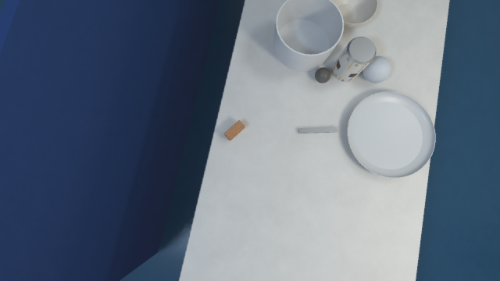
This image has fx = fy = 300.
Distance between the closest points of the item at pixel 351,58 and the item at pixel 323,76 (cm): 1.4
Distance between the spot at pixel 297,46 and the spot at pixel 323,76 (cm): 11.8
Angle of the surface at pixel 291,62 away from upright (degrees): 3
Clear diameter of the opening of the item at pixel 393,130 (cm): 21.6
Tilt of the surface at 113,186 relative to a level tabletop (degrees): 90
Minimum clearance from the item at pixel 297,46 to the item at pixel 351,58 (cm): 2.0
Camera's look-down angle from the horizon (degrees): 81
